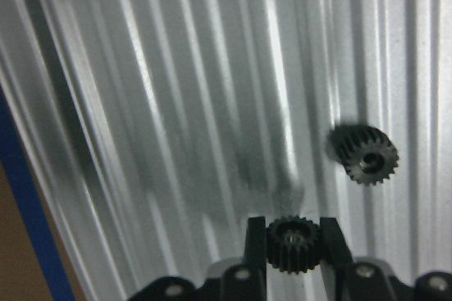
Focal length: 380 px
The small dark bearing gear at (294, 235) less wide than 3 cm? yep
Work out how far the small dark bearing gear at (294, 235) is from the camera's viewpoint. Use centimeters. 14.3
